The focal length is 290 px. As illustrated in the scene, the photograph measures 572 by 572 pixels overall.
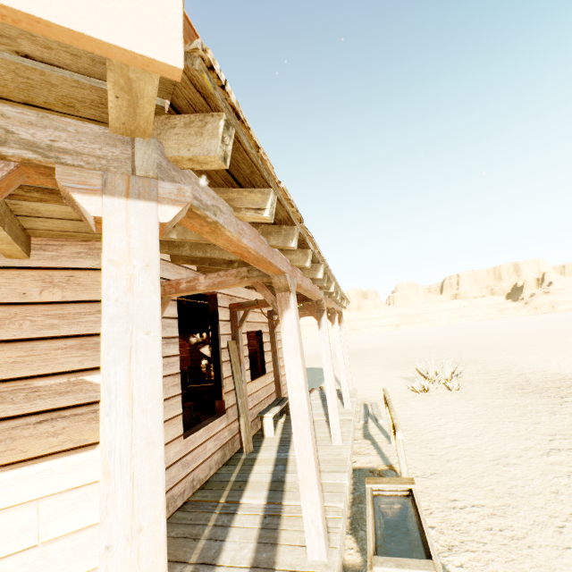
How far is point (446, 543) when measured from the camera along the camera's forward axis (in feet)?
10.3

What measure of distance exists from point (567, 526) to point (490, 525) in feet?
2.54

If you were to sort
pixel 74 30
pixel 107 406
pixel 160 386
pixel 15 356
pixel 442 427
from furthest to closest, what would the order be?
pixel 442 427
pixel 15 356
pixel 160 386
pixel 107 406
pixel 74 30

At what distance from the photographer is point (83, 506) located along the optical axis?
2029 millimetres

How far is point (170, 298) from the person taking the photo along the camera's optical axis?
3.47 metres

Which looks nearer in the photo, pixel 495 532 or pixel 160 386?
pixel 160 386

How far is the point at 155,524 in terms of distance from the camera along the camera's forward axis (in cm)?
86

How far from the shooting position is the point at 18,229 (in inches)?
75.1

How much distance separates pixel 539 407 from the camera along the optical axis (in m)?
7.05

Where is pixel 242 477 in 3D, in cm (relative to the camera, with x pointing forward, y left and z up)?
(428, 65, -287)

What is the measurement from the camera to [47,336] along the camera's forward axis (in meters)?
2.12

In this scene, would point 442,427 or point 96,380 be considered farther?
point 442,427

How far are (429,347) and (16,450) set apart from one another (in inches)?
1135

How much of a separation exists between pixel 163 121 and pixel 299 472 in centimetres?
295

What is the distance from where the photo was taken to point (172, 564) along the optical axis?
2719 mm

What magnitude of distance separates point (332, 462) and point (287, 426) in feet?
7.13

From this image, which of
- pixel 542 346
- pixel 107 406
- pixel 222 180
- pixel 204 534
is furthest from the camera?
pixel 542 346

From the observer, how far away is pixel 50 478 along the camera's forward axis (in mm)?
1977

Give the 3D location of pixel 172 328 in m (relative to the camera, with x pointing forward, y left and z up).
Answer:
(4.11, 1.62, -0.61)

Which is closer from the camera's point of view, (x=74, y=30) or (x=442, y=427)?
(x=74, y=30)

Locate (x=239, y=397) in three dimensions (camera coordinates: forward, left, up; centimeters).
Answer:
(539, 88, -210)

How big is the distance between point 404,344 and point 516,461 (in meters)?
30.2

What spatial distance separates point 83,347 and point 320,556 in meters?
2.72
